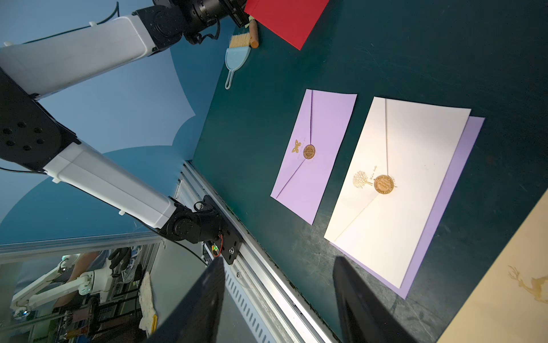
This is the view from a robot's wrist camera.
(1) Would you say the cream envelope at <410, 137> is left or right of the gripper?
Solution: For the cream envelope at <410, 137>, it's right.
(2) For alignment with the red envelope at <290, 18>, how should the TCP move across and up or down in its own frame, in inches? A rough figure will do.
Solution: It's 1 in right and 6 in up.
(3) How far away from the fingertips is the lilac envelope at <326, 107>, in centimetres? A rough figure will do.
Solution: About 31 cm straight-line.
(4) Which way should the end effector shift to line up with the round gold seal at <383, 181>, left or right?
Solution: Should be right.
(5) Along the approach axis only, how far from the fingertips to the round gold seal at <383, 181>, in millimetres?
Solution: 172 mm or so.
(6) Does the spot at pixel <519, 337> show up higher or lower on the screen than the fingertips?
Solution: The spot at pixel <519, 337> is lower in the 2D image.
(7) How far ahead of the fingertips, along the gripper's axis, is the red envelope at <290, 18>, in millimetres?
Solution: 348 mm forward.
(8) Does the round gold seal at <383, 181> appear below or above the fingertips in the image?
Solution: The round gold seal at <383, 181> appears above the fingertips in the image.
